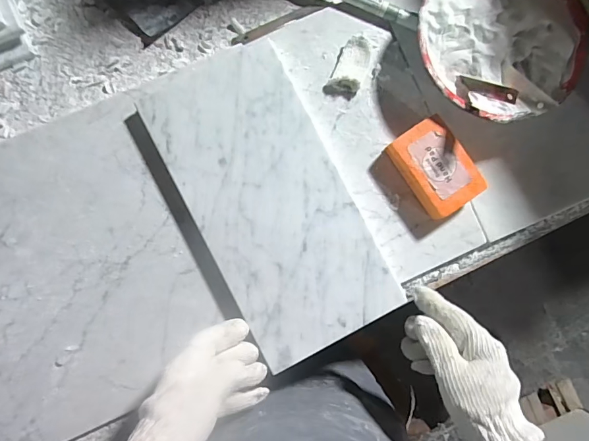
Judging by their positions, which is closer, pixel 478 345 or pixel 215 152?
pixel 478 345

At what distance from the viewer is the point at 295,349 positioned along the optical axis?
0.396 metres

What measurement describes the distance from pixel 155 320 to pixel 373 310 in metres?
0.221

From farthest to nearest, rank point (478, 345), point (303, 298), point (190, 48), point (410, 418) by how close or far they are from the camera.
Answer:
point (410, 418) → point (190, 48) → point (303, 298) → point (478, 345)

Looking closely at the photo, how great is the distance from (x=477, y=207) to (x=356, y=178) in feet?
0.449

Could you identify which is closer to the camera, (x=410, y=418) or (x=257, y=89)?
(x=257, y=89)

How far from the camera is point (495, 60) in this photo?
40.5 centimetres

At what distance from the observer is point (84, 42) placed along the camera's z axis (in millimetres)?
435

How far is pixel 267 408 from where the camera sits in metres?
0.405

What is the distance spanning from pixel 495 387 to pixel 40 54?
54.9 cm

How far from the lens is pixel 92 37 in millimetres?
436

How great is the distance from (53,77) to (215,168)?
0.684 feet

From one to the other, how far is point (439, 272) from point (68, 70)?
0.458 meters

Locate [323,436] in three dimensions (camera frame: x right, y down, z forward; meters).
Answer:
(0.025, 0.186, 0.345)

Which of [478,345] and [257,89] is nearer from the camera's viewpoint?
[478,345]

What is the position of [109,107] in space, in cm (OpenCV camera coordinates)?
(-19.5, -11.9, 42.4)

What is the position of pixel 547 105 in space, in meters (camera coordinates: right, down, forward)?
(0.232, -0.105, 0.367)

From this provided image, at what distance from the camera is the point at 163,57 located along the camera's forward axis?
43.9cm

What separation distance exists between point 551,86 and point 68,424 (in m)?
0.586

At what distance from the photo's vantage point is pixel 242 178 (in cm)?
40.3

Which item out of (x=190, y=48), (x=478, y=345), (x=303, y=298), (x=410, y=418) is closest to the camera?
(x=478, y=345)

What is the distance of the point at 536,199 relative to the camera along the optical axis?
44.5cm

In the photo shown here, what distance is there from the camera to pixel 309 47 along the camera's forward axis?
437 millimetres
